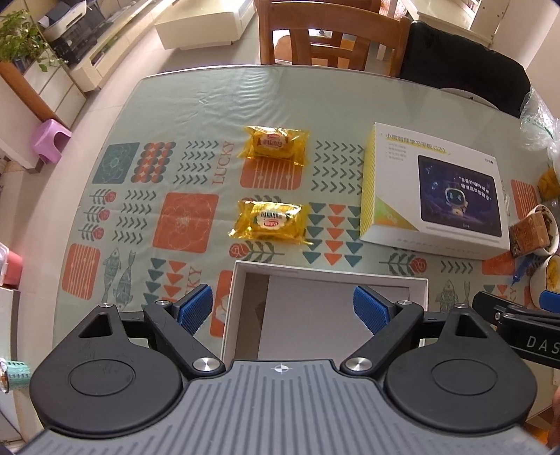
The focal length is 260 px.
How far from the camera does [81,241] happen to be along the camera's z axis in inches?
15.82

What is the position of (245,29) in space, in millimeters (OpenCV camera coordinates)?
(-329, -1688, 1774)

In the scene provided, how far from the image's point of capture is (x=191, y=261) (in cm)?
38.2

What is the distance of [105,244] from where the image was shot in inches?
15.66

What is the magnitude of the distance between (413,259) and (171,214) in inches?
15.62

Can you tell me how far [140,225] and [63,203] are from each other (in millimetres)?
1555

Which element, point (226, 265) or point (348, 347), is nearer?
point (348, 347)

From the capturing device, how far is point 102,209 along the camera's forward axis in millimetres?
422

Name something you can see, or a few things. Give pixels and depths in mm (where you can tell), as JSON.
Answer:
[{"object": "open white cardboard box tray", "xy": [242, 280]}, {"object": "patterned cloth", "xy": [168, 116], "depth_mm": 491}]

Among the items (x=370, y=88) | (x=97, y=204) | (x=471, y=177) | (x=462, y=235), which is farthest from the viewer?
(x=370, y=88)

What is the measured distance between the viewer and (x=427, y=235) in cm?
31.1

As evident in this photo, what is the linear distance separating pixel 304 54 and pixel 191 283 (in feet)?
2.155

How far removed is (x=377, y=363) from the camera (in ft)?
0.199

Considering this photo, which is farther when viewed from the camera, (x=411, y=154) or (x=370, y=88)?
(x=370, y=88)

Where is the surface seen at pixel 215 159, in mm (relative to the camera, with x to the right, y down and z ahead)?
(-120, -116, 442)

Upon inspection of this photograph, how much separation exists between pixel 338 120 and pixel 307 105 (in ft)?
0.235

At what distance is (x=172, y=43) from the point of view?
1.624 m

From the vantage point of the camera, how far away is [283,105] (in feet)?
1.574
